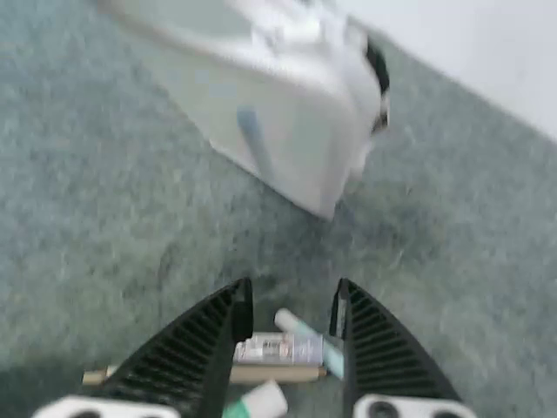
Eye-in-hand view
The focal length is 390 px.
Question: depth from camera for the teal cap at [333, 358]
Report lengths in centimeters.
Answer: About 24.4 cm.

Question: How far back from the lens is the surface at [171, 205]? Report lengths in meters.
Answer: About 0.303 m.

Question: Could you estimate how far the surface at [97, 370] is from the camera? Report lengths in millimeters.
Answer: About 241 mm.

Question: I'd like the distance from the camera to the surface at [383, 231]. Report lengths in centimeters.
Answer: About 30.7 cm.

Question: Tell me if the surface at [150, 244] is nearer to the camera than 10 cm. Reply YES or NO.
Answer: NO.

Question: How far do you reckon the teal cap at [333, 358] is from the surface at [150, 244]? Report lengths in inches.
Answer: About 5.9 in.

